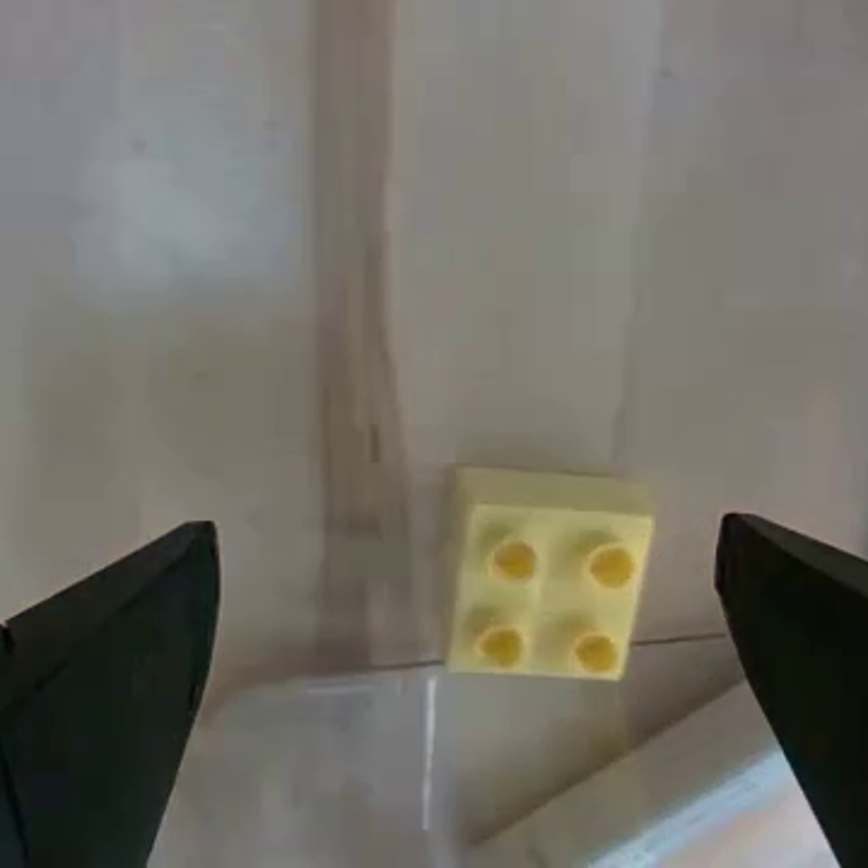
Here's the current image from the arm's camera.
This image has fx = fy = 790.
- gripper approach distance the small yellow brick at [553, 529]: 0.03 meters
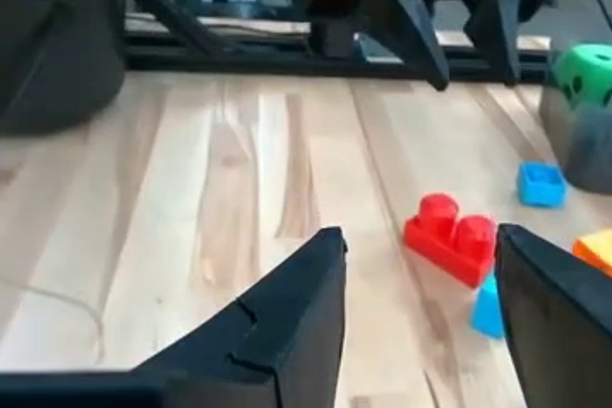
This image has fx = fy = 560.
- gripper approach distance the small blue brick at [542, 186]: 0.32 meters
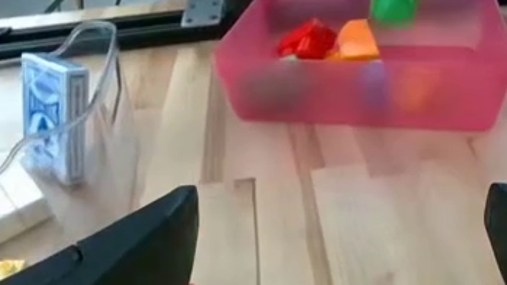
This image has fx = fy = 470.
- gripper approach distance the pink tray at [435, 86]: 0.27 meters
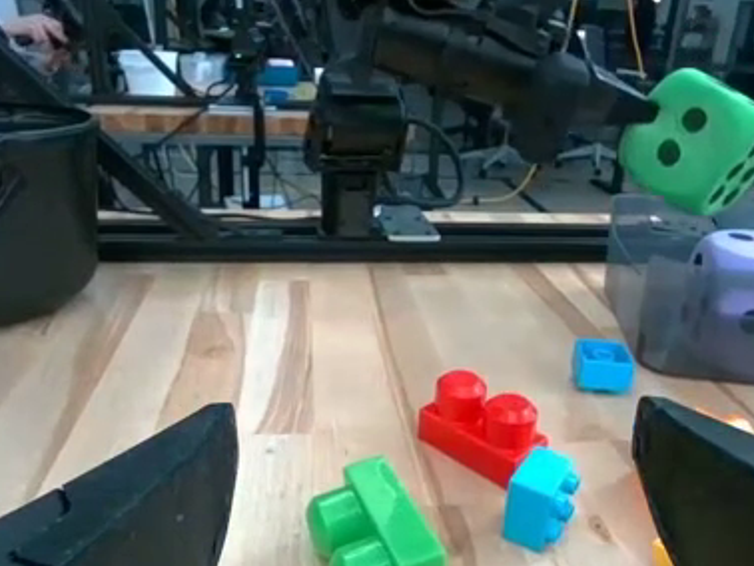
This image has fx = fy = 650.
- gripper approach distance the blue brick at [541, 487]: 0.14 meters
